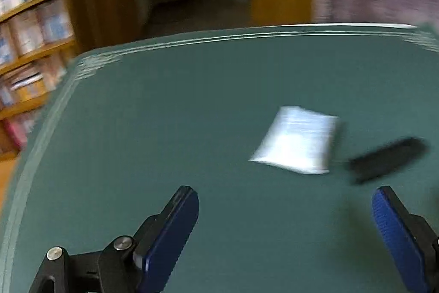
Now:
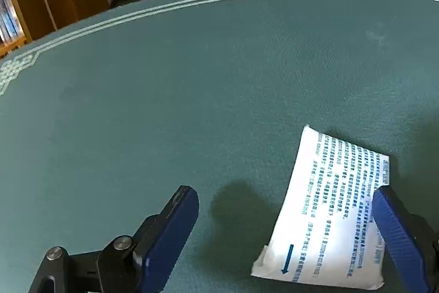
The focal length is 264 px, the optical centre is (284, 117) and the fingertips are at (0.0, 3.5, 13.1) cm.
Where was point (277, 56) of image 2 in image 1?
[287, 86]
